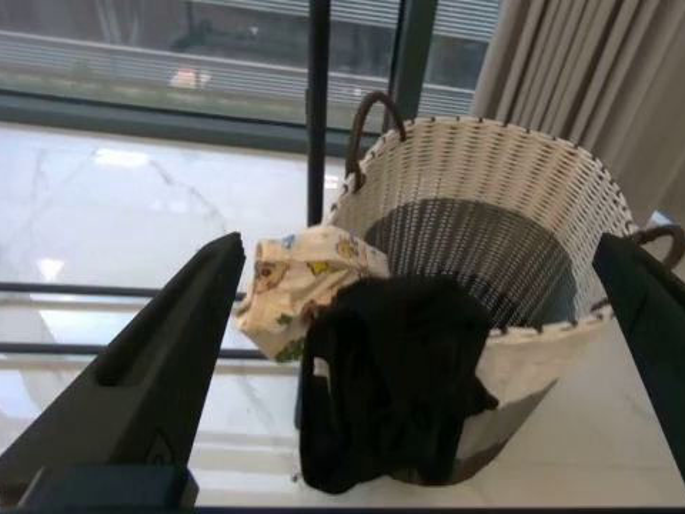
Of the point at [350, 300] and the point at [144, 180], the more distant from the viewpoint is the point at [144, 180].
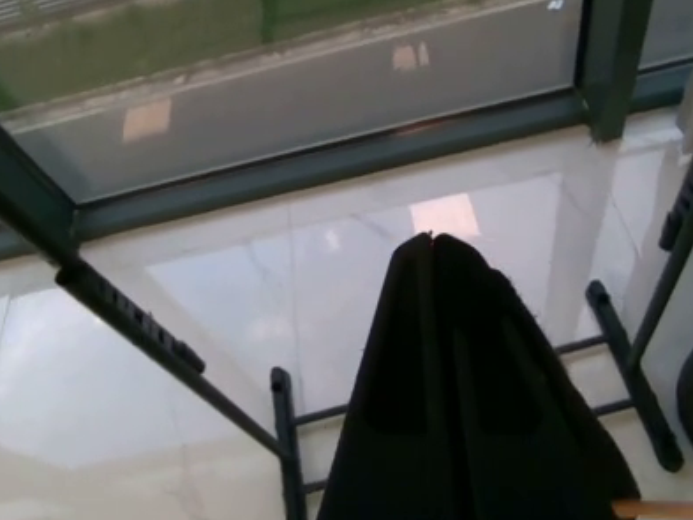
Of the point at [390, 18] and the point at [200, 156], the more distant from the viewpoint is the point at [200, 156].
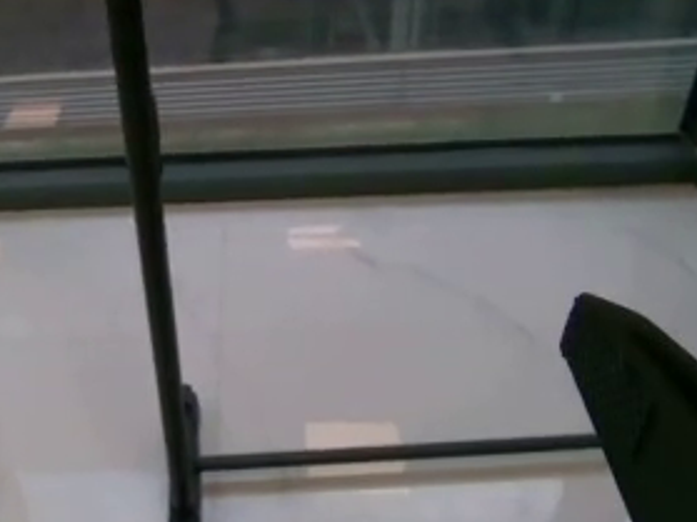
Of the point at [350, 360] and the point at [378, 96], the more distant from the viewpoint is the point at [378, 96].
